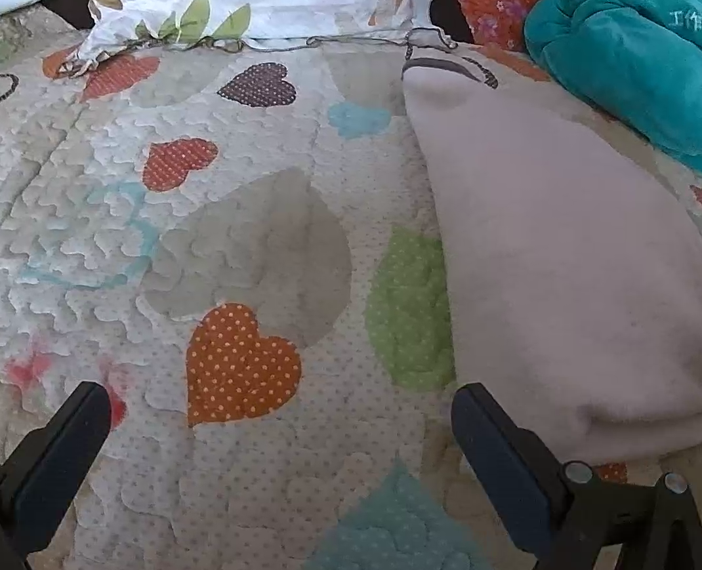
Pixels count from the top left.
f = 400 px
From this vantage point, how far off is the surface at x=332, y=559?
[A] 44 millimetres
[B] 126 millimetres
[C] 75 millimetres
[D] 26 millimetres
[B] 126 millimetres

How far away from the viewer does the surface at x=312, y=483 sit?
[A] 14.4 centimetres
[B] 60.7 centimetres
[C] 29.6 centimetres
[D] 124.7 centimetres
[A] 14.4 centimetres

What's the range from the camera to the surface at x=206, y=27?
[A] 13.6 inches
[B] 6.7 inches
[A] 13.6 inches

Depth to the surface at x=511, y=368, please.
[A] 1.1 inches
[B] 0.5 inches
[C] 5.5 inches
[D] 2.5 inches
[C] 5.5 inches

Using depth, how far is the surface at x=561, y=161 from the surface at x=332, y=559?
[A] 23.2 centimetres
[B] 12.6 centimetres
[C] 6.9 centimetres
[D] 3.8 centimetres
[A] 23.2 centimetres

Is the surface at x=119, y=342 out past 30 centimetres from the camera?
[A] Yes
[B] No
[B] No

